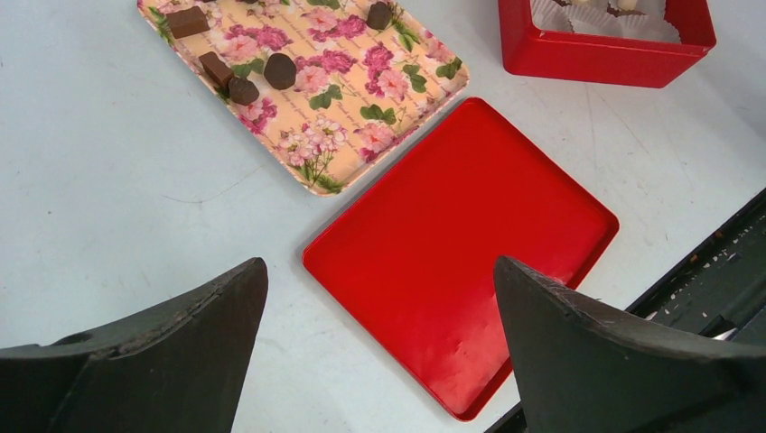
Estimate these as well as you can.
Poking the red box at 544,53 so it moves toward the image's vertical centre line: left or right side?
right
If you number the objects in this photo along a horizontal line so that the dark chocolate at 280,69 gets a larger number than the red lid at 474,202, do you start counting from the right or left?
right
